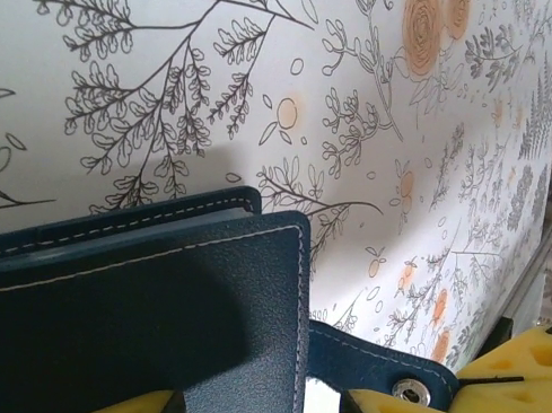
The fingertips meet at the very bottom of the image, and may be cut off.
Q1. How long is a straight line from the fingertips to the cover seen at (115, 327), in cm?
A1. 4

